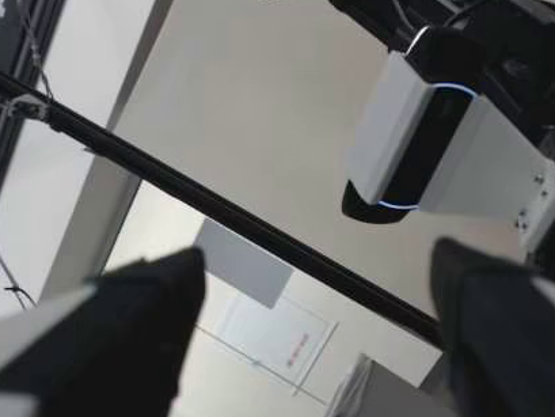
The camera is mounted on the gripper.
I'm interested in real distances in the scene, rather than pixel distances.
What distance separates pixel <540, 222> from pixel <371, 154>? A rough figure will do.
Close to 7 cm.
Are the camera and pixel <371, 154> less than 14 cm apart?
No.
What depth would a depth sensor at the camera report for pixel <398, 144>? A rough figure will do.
Looks like 34 cm.
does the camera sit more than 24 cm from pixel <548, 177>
Yes.
